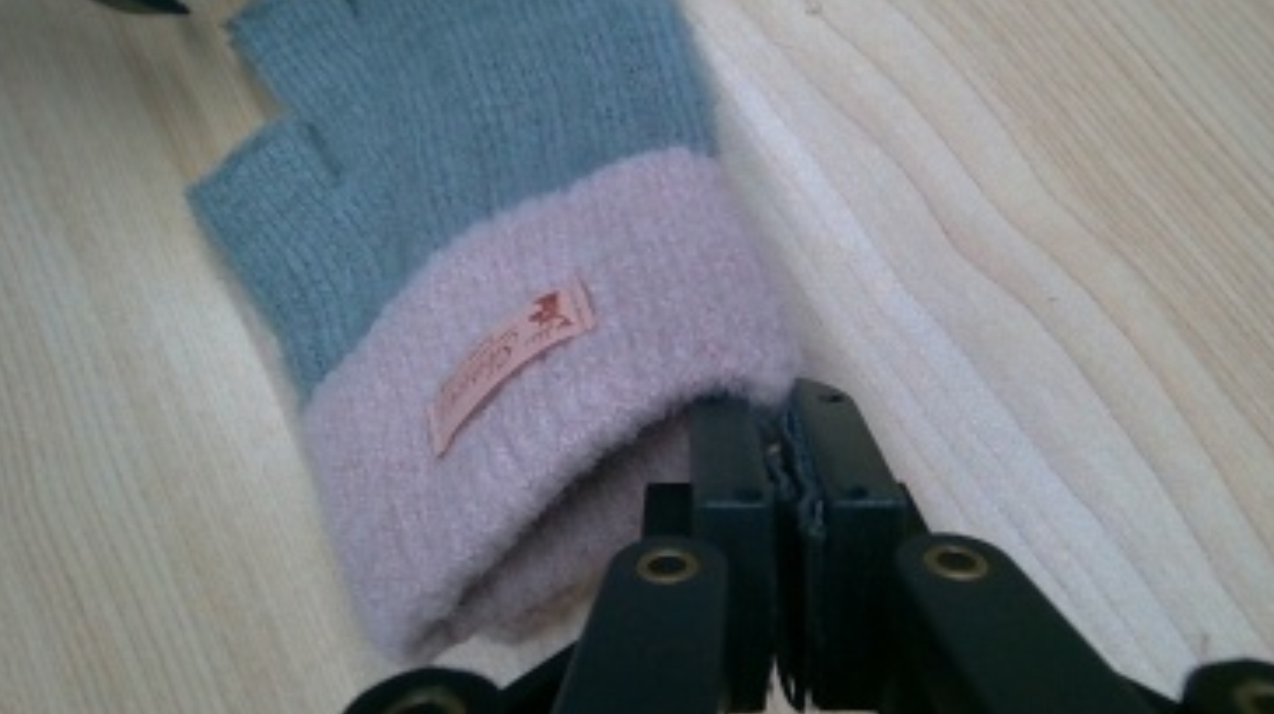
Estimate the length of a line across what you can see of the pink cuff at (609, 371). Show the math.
Real size ≈ 8.4 cm
Edge pixels: (326, 504), (776, 294)
Size in the image = √((776 - 326)² + (504 - 294)²) = 497 px
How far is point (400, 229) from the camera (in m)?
0.16
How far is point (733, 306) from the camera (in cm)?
11.6
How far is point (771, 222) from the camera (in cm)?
17.2
